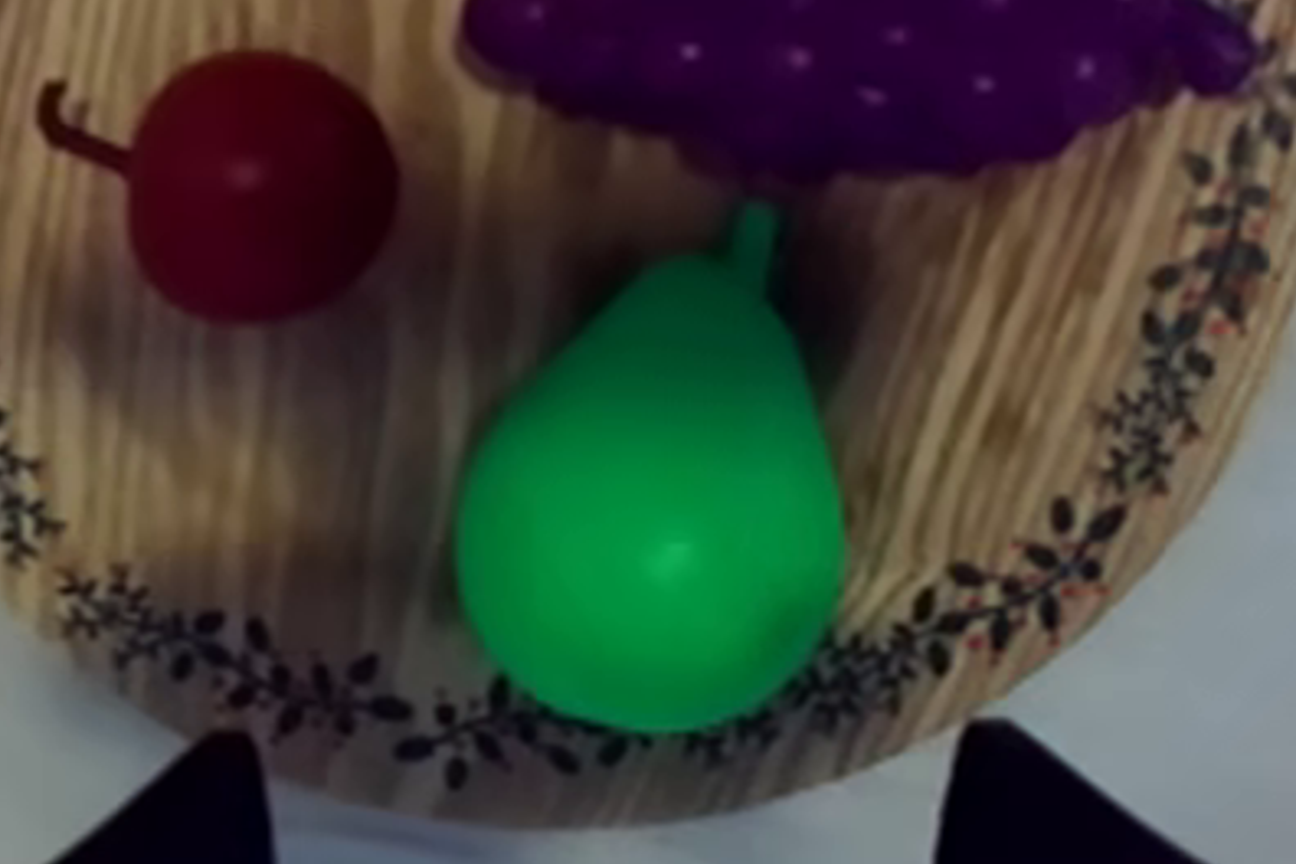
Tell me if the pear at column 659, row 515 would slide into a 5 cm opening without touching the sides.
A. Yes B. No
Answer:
B. No
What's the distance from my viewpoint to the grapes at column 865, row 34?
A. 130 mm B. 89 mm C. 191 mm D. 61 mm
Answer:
C. 191 mm
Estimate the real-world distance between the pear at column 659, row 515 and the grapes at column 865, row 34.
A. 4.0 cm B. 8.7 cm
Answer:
B. 8.7 cm
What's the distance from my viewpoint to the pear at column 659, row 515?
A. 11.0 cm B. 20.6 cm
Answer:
B. 20.6 cm
